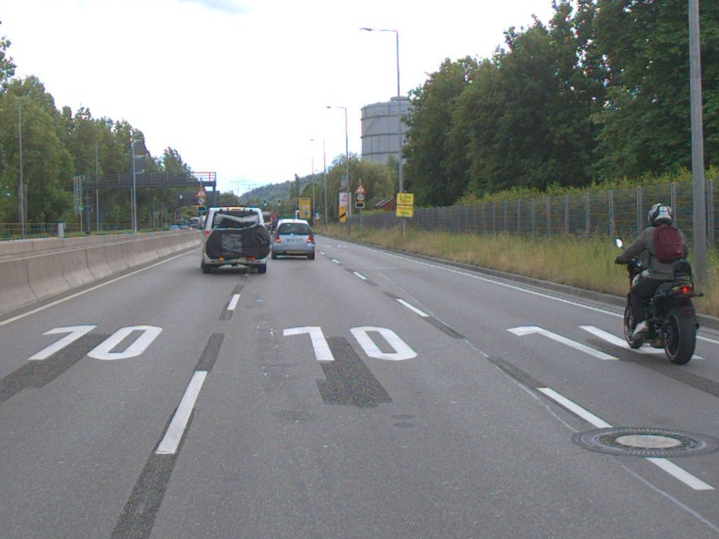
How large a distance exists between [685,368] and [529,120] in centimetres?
5492

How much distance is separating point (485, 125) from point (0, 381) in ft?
208

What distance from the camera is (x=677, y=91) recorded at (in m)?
42.4

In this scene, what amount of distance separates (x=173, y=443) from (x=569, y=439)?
2771 millimetres

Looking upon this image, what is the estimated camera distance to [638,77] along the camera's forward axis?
44875 mm

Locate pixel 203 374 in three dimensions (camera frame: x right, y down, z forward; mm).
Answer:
(-1563, 997, 11283)

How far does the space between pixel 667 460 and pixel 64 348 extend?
8.22 metres

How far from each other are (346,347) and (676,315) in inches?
153

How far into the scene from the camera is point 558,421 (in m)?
8.82

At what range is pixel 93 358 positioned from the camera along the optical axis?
41.1 feet

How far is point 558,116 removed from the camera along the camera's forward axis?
214 feet

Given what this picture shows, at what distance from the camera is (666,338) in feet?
40.2

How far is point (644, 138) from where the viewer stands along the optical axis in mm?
41225

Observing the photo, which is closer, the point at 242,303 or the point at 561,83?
the point at 242,303

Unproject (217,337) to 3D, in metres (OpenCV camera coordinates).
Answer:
(-1.87, 0.85, 14.84)

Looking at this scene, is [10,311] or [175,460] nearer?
[175,460]

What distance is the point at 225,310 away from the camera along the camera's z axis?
63.5 feet

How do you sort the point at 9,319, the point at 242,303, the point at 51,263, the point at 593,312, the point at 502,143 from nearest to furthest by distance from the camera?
the point at 9,319 < the point at 593,312 < the point at 242,303 < the point at 51,263 < the point at 502,143

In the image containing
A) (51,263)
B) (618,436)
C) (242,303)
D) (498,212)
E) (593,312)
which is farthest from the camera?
(498,212)

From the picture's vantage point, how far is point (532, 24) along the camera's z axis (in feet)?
232

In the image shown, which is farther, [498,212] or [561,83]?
[561,83]

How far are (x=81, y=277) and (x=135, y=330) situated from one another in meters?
10.7

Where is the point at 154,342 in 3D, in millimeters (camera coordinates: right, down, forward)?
(-2625, 885, 14425)
